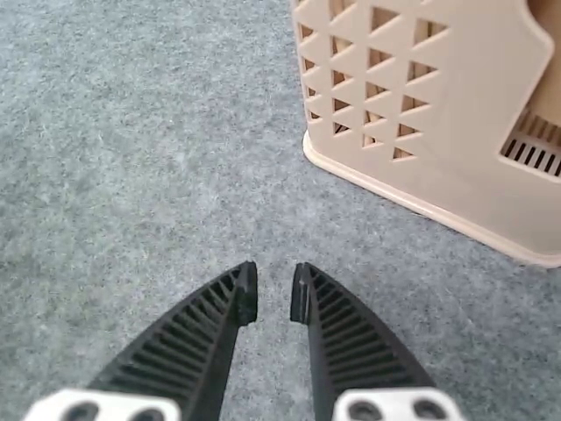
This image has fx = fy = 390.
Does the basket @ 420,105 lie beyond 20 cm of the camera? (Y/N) N
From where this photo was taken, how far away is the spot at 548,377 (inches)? approximately 6.2 in
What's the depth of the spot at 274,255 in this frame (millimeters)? approximately 196 mm
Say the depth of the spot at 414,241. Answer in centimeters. approximately 19.1 cm
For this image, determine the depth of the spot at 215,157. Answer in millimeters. approximately 231 mm
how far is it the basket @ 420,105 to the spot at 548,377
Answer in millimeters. approximately 119 mm
